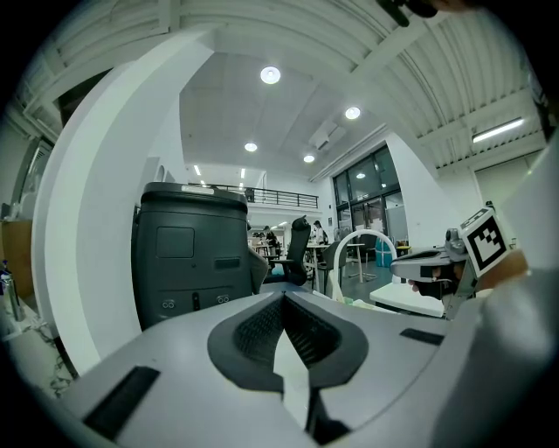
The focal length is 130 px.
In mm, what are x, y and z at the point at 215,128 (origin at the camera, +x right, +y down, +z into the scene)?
(-2454, -3642, 3966)

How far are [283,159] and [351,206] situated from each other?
380.7 cm

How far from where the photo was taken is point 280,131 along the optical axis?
4434mm

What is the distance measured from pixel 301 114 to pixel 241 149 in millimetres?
2853

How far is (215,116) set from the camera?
3.53 metres

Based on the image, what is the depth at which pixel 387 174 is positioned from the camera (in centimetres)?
385.2

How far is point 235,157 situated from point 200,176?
1.83 m

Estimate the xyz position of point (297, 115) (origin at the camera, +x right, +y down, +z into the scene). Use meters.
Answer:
(0.557, -3.787, 3.722)

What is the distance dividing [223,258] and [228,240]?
8.6cm

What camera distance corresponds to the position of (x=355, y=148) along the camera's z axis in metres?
4.43

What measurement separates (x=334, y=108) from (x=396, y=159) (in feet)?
8.66

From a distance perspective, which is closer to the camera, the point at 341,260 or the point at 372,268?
the point at 341,260

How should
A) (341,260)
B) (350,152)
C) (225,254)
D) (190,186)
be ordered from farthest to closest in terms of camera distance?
(350,152), (341,260), (225,254), (190,186)

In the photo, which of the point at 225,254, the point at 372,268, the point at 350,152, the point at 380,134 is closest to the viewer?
the point at 225,254

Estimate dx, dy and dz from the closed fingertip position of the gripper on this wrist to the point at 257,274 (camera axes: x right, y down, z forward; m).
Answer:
(-0.153, 0.243, 0.660)

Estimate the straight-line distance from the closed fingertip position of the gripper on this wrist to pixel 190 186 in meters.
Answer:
0.53

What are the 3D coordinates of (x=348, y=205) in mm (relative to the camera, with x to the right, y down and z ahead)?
(2987, -903, 5405)

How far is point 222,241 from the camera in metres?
0.56

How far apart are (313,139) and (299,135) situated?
23.55 inches

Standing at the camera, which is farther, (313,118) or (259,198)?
(259,198)

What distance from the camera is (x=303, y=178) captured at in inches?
271.22

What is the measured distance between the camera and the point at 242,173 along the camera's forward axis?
6001 mm

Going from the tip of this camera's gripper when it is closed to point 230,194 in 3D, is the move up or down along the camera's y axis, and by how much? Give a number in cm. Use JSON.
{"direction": "up", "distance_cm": 19.0}

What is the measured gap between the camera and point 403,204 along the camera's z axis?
11.111 ft

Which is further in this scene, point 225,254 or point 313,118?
point 313,118

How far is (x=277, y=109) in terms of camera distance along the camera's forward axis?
3.53 metres

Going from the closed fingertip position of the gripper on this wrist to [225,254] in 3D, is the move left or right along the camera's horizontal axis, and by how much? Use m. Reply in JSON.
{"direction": "left", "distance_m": 0.254}
